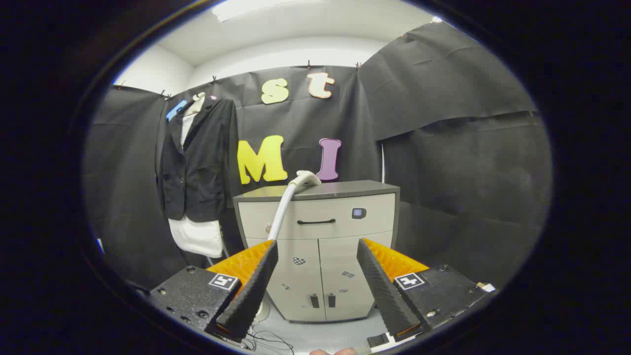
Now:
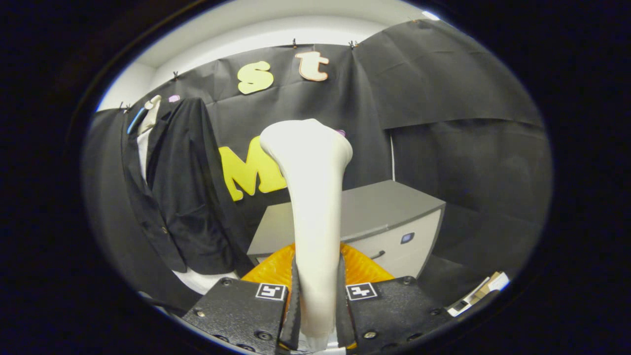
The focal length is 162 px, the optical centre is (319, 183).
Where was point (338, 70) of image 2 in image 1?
[341, 89]
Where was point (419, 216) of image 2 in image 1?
[371, 193]
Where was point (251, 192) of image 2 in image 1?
[257, 179]
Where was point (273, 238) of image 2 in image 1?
[254, 195]
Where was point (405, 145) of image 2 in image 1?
[394, 155]
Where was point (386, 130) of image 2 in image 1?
[378, 143]
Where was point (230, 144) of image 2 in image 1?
[248, 139]
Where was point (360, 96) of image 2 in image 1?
[358, 112]
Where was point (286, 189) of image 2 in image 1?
[284, 180]
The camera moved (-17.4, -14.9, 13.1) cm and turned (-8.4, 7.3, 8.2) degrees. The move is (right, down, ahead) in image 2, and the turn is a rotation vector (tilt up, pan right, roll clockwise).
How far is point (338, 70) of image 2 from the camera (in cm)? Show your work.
In image 1: (341, 89)
Lens distortion: too large to triangulate
Estimated depth ≈ 66.2 cm
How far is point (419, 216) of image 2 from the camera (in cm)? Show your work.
In image 1: (371, 193)
Lens distortion: too large to triangulate
Estimated depth ≈ 35.0 cm
